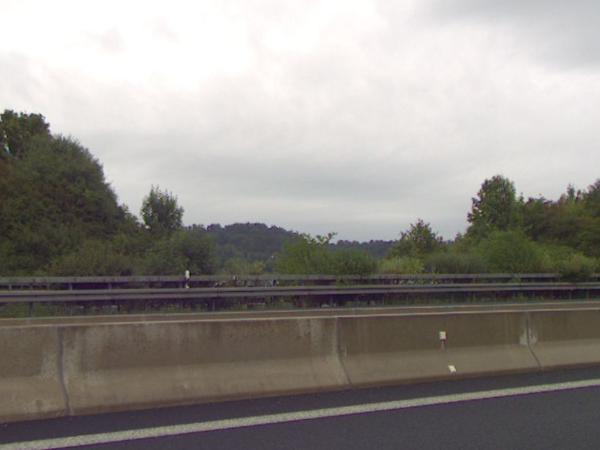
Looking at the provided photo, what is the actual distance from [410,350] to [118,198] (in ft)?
179

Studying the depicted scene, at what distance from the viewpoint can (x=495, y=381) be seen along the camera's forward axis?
10.0 m

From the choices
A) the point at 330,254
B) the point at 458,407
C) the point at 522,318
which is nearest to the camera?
the point at 458,407

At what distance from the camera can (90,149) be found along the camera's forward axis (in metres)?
54.0

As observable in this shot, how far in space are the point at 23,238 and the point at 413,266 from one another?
76.2ft

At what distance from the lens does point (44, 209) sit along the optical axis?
47.5 m

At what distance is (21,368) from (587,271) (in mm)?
37964

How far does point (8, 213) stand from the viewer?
45164 millimetres

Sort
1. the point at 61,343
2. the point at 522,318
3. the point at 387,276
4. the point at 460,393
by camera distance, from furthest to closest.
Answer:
the point at 387,276
the point at 522,318
the point at 460,393
the point at 61,343

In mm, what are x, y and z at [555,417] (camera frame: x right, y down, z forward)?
(2396, 1783, 7951)

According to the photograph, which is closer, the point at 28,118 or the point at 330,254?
the point at 330,254

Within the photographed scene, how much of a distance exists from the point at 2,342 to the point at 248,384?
2.67 meters

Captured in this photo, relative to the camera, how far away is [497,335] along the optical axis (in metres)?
11.3

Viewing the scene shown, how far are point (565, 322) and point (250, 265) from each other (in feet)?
58.6

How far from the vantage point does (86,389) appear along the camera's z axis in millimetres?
7202

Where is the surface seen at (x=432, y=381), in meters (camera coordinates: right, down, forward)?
(1.54, 1.79, 9.64)

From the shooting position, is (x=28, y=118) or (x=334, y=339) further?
(x=28, y=118)

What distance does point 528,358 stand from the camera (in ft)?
37.4

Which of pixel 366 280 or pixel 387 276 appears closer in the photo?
pixel 366 280

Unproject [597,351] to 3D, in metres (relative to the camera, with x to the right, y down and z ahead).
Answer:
(4.31, 1.81, 12.42)

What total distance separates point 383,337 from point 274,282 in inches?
731

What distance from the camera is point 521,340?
1153 centimetres

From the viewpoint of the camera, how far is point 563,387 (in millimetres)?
9601
